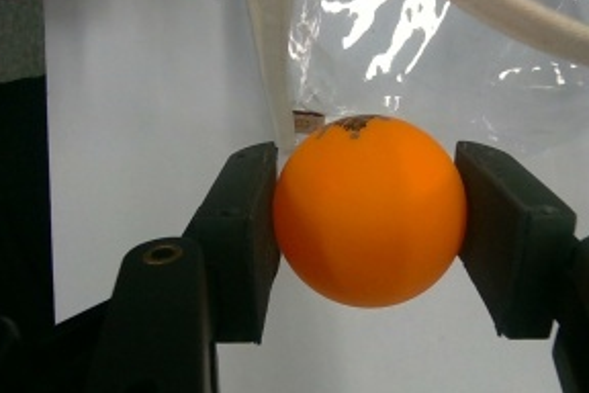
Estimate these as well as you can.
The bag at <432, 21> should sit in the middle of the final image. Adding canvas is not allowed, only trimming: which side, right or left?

left

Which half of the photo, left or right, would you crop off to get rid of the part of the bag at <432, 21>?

right

